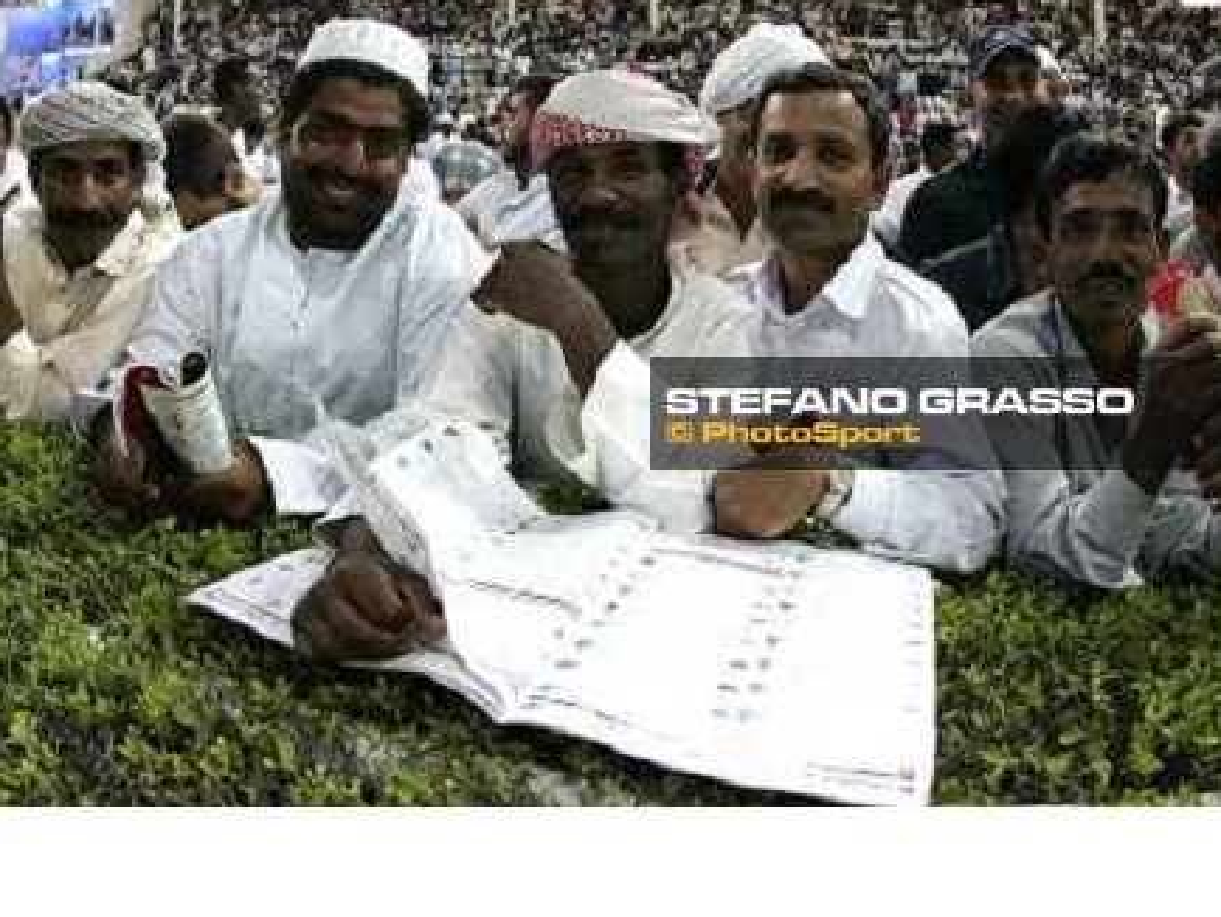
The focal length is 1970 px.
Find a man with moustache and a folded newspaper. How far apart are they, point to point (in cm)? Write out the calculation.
Man with moustache: pixel (558, 344), depth ≈ 199.2 cm
Folded newspaper: pixel (645, 628), depth ≈ 183.0 cm
Offset in the image plane ≈ 26.6 cm
Depth offset = 199.2 − 183.0 = 16.2 cm
Distance = √(offset in the image plane² + depth offset²) = √(26.6² + 16.2²) = 31.1 cm
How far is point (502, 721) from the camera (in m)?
1.726
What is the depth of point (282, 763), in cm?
172.7
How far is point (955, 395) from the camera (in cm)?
193.7
